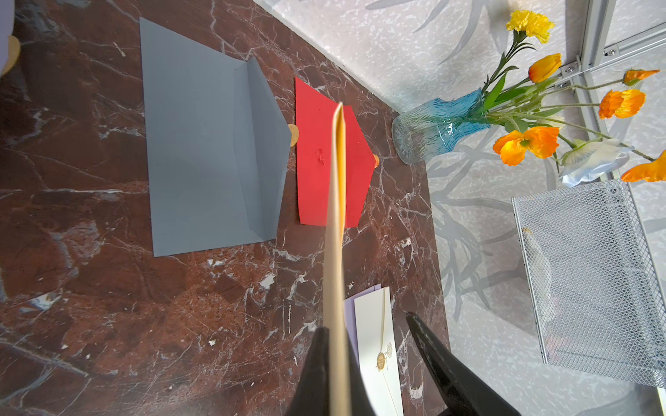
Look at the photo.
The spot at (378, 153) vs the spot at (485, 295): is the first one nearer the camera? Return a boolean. true
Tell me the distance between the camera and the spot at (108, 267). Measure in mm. 186
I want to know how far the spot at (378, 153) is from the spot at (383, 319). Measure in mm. 325
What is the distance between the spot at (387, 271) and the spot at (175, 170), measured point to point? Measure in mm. 400
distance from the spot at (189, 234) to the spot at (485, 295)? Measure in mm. 762
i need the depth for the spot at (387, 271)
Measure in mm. 479
